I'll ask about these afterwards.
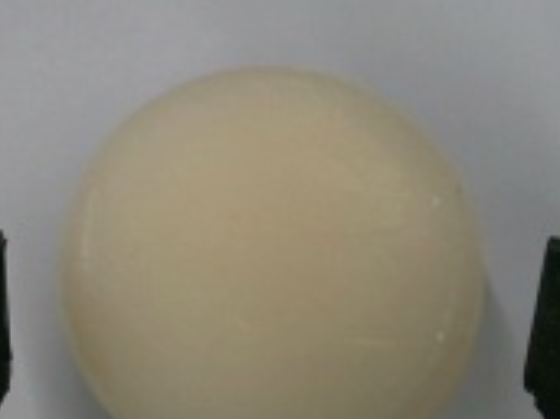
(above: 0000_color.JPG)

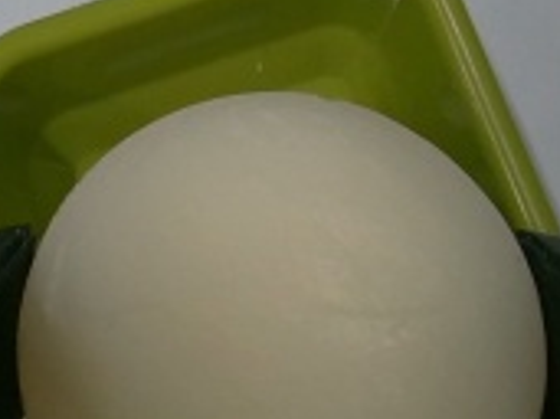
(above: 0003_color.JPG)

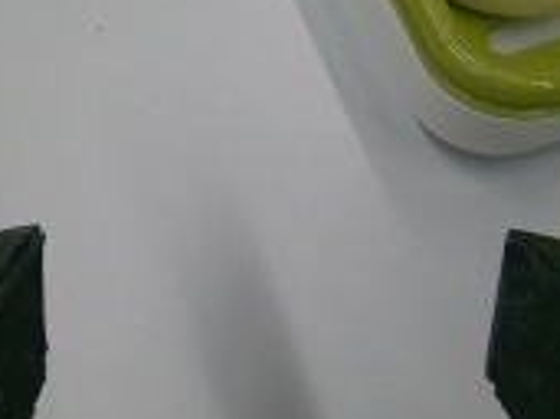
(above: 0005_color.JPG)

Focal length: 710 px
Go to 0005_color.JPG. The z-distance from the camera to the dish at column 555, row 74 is 0.15 m.
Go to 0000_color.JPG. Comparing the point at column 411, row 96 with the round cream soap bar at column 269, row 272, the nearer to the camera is the round cream soap bar at column 269, row 272.
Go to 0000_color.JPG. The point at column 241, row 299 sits 0.10 m from the camera.
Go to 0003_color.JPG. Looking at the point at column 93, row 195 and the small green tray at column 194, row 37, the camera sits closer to the point at column 93, row 195.
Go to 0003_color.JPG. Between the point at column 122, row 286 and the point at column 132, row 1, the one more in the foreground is the point at column 122, row 286.
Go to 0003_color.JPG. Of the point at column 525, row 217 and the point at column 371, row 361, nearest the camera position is the point at column 371, row 361.
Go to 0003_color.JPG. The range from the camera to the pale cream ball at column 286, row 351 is 0.07 m.
